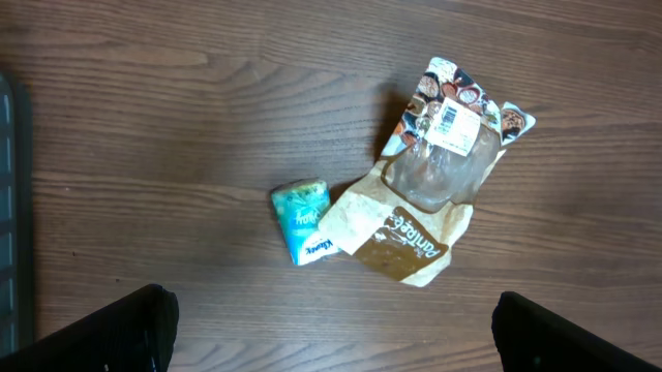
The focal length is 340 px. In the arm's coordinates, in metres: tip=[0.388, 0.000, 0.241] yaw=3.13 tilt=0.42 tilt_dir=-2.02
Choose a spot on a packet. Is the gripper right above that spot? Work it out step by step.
Packet: pixel (396, 220)
Spot straight below the gripper: (287, 206)
Offset right in the image ≈ 0.097 m
Offset up in the image ≈ -0.012 m
Image right, in the arm's axes = (cos(yaw), sin(yaw)) = (cos(3.13), sin(3.13)) = (-1.000, 0.012)
Image up, in the arm's axes = (-sin(yaw), cos(yaw)) = (-0.012, -1.000)
Move = offset right * image right + offset up * image up = 0.097 * (-1.000, 0.012) + (-0.012) * (-0.012, -1.000) = (-0.097, 0.013) m
Target = tip + move = (0.388, 0.000) + (-0.097, 0.013) = (0.291, 0.013) m
Distance to move = sqrt((-0.097)^2 + 0.013^2) = 0.098 m
Lined up (within 0.02 m)? 0.098 >= 0.02, so no
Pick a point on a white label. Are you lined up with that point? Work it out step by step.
White label: pixel (451, 133)
Spot straight below the gripper: (287, 206)
Offset right in the image ≈ 0.141 m
Offset up in the image ≈ 0.067 m
Image right, in the arm's axes = (cos(yaw), sin(yaw)) = (cos(3.13), sin(3.13)) = (-1.000, 0.012)
Image up, in the arm's axes = (-sin(yaw), cos(yaw)) = (-0.012, -1.000)
Move = offset right * image right + offset up * image up = 0.141 * (-1.000, 0.012) + 0.067 * (-0.012, -1.000) = (-0.142, -0.065) m
Target = tip + move = (0.388, 0.000) + (-0.142, -0.065) = (0.246, -0.065) m
Distance to move = sqrt((-0.142)^2 + (-0.065)^2) = 0.156 m
Lined up (within 0.02 m)? 0.156 >= 0.02, so no
